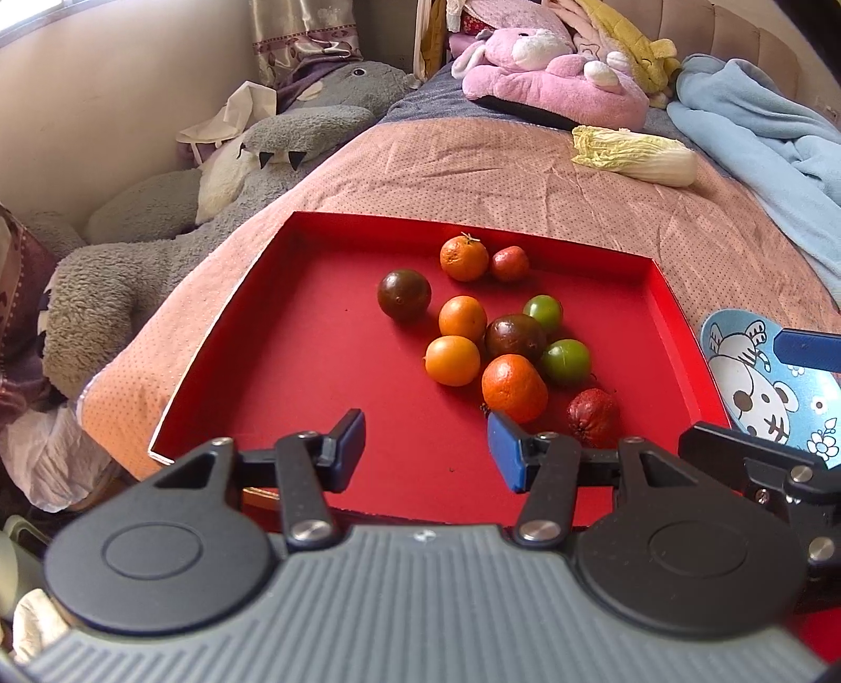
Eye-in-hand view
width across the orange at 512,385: 41 millimeters
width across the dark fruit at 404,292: 36 millimeters
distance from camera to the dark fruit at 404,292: 257 millimeters
